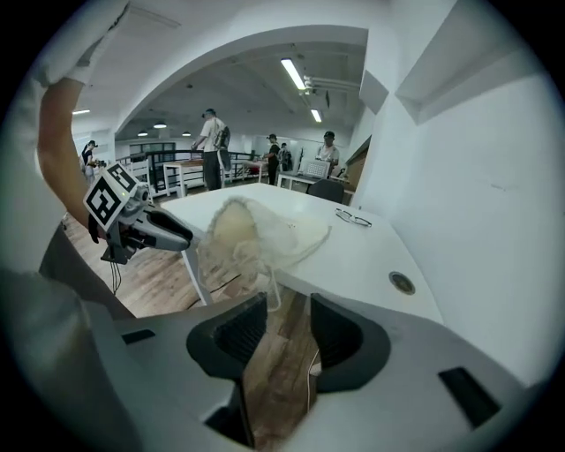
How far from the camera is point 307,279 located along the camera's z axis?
0.210m

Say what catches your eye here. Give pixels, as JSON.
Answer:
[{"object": "string", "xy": [276, 293]}, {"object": "bag", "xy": [257, 233]}]

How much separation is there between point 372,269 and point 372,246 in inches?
4.36

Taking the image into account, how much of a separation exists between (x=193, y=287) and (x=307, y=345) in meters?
1.044

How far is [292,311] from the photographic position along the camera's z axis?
921 mm

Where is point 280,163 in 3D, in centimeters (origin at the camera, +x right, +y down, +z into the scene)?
(-17.2, -199.8, 391.7)

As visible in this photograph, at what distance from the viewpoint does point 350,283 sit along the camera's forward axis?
0.691 ft

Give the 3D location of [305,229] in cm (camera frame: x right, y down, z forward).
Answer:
(5.4, 0.6, 35.3)

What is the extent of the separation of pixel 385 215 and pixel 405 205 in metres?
0.171

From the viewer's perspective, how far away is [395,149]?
53.3 cm

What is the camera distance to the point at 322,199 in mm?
697

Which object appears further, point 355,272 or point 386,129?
point 386,129

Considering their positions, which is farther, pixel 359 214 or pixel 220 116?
pixel 220 116

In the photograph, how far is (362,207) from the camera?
2.405 feet

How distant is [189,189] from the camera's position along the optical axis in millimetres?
3097

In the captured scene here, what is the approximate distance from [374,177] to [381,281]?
0.647 m

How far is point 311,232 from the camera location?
34.4 centimetres

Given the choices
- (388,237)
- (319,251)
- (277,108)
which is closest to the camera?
(319,251)
